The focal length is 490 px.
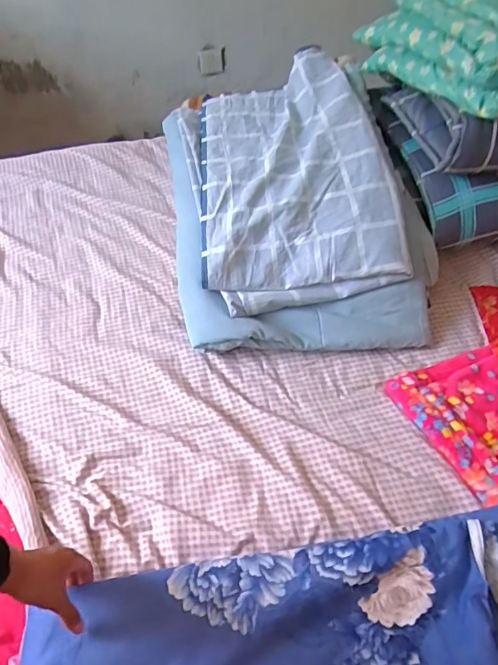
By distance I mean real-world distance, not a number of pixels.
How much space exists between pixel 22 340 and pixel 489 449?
0.79 m

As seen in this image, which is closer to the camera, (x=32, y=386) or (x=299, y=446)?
(x=299, y=446)

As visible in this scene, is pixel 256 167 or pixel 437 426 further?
pixel 256 167

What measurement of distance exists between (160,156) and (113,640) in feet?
3.23

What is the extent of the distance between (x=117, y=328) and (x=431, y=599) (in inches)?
25.30

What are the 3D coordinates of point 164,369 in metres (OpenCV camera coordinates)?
(-0.145, 0.063, 0.832)

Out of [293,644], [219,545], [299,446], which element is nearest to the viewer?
[293,644]

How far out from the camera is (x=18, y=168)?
112.7 cm

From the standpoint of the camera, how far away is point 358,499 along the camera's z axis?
689 millimetres

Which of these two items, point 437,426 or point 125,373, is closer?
point 437,426

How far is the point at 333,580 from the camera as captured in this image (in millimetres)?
597

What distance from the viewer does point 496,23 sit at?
711mm

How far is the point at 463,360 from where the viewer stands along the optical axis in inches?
32.57

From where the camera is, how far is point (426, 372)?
2.673 feet

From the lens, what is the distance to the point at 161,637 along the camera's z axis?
0.57m

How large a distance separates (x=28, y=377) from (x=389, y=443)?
23.56 inches

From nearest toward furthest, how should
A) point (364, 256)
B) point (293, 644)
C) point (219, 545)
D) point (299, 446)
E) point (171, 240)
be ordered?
1. point (293, 644)
2. point (219, 545)
3. point (299, 446)
4. point (364, 256)
5. point (171, 240)

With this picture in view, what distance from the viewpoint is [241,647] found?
1.860ft

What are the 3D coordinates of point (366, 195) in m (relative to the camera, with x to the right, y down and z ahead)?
(0.203, -0.236, 0.843)

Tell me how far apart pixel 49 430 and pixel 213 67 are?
1.44 meters

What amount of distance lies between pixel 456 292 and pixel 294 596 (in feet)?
2.04

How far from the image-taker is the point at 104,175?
113.2cm

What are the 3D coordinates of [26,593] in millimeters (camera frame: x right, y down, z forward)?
(-230, 270, 504)
